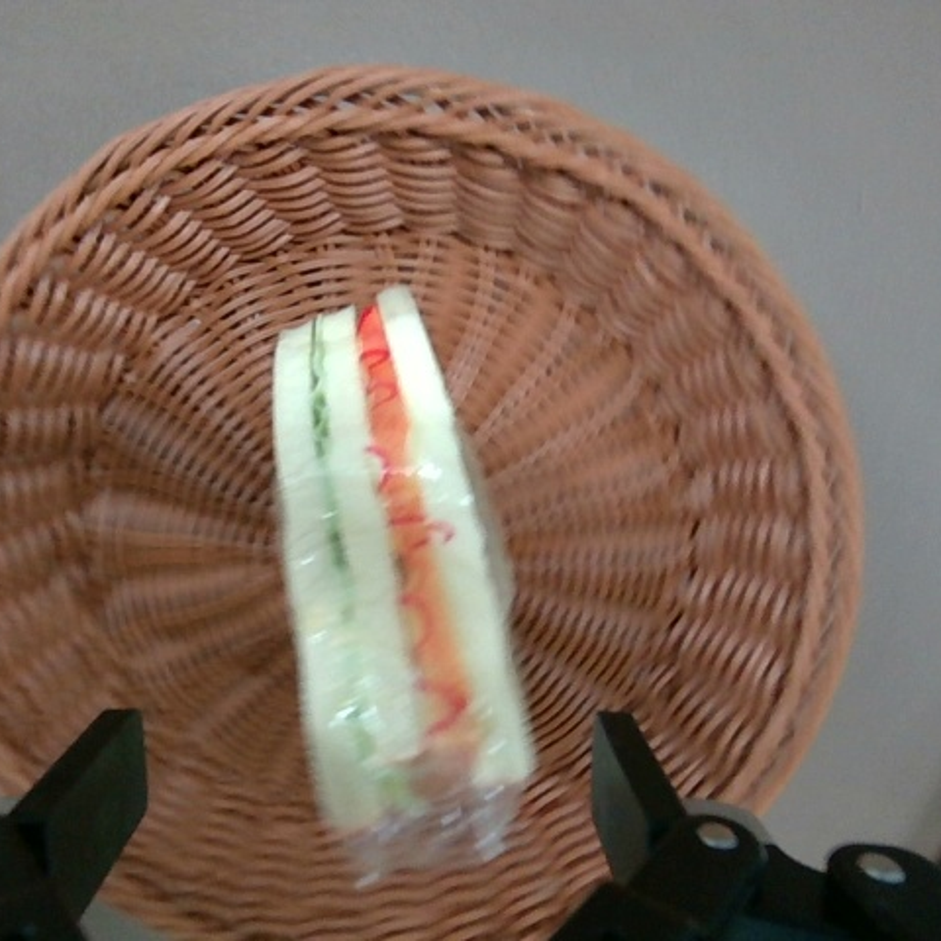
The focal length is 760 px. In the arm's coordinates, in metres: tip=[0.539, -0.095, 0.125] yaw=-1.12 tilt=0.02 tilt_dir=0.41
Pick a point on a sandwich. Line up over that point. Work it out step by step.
Sandwich: pixel (396, 591)
Where the gripper would land: (376, 713)
Offset right in the image ≈ 0.005 m
Offset up in the image ≈ 0.023 m
Image right, in the arm's axes = (cos(yaw), sin(yaw)) = (cos(-1.12), sin(-1.12)) = (0.436, -0.900)
Image up, in the arm's axes = (-sin(yaw), cos(yaw)) = (0.900, 0.436)
Move = offset right × image right + offset up × image up = 0.005 × (0.436, -0.900) + 0.023 × (0.900, 0.436) = (0.023, 0.006) m
New position = tip + move = (0.539, -0.095) + (0.023, 0.006) = (0.562, -0.089) m
Distance to move = √(0.023² + 0.006²) = 0.024 m
Already lined up (within 0.02 m)? 0.024 ≥ 0.02, so no
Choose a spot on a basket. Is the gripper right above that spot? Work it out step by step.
Basket: pixel (75, 353)
Where the gripper would land: (376, 713)
Offset right in the image ≈ -0.103 m
Offset up in the image ≈ 0.081 m
Image right, in the arm's axes = (cos(yaw), sin(yaw)) = (cos(-1.12), sin(-1.12)) = (0.436, -0.900)
Image up, in the arm's axes = (-sin(yaw), cos(yaw)) = (0.900, 0.436)
Move = offset right × image right + offset up × image up = -0.103 × (0.436, -0.900) + 0.081 × (0.900, 0.436) = (0.028, 0.128) m
New position = tip + move = (0.539, -0.095) + (0.028, 0.128) = (0.567, 0.033) m
Distance to move = √(0.028² + 0.128²) = 0.131 m
Lined up (within 0.02 m)? 0.131 ≥ 0.02, so no
